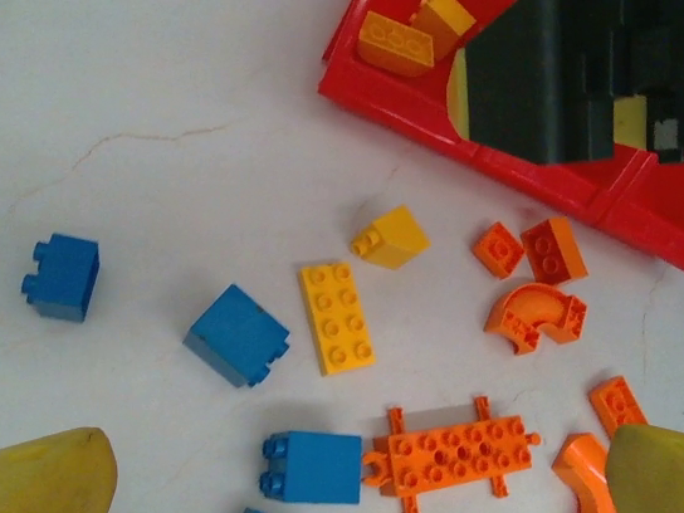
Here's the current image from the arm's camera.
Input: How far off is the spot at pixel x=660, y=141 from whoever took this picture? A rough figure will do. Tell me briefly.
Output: Approximately 16 centimeters.
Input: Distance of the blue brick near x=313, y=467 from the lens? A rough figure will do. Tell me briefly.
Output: The camera is 23 centimeters from the blue brick near x=313, y=467.
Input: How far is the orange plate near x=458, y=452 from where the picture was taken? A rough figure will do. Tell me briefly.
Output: Somewhere near 28 centimeters.
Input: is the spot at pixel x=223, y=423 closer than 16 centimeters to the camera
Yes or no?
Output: no
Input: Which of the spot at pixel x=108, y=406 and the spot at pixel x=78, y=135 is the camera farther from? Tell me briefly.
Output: The spot at pixel x=78, y=135, by depth.
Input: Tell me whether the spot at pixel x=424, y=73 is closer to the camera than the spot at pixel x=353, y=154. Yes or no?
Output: no
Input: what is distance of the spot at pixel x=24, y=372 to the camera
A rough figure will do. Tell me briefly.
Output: Around 22 centimeters.
